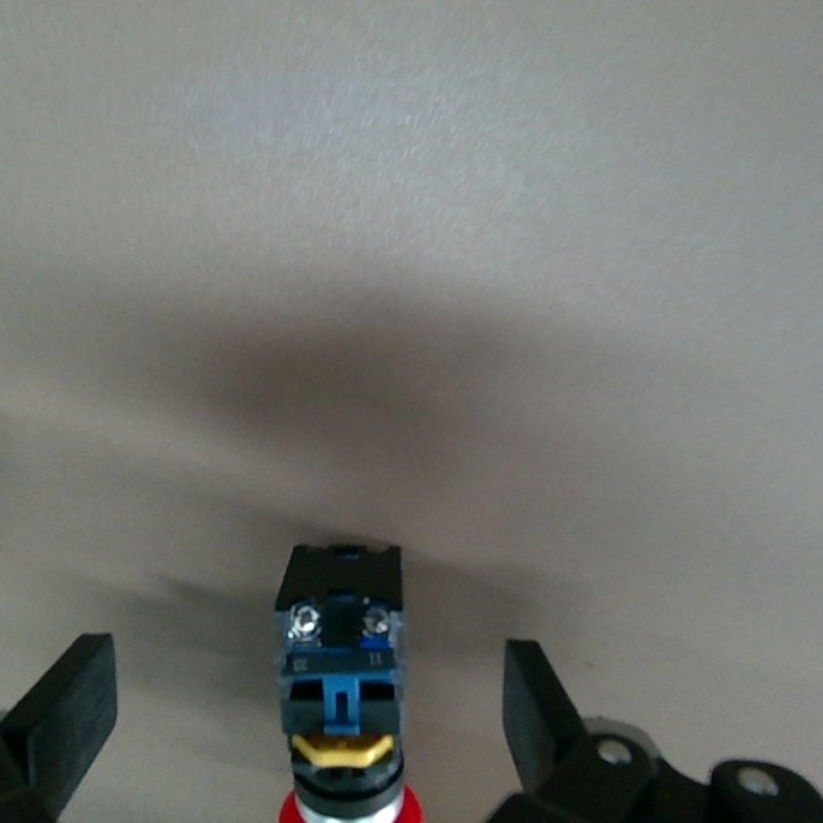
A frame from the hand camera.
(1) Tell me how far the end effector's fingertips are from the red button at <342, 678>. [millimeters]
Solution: approx. 15 millimetres
